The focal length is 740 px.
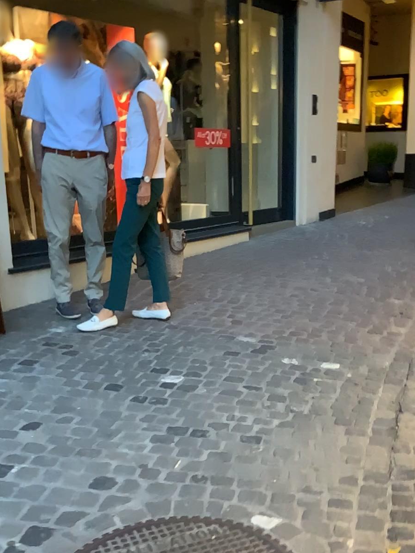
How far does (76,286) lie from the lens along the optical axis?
190 inches

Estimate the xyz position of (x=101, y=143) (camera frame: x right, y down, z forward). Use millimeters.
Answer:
(-668, -835, 4777)

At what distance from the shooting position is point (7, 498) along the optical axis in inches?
99.3

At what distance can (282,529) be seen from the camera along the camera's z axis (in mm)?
2310

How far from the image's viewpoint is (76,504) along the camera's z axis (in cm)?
248

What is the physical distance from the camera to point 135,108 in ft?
14.9

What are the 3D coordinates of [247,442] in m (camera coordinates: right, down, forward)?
(0.16, 0.67, 2.94)

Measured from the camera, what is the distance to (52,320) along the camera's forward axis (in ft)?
15.4

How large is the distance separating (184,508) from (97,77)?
3.14 m

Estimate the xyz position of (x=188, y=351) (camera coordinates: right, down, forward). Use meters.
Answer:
(-0.11, 0.41, 4.04)

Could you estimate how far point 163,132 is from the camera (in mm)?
4639

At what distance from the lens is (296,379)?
3.62 m

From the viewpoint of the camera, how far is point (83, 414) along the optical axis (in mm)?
3200
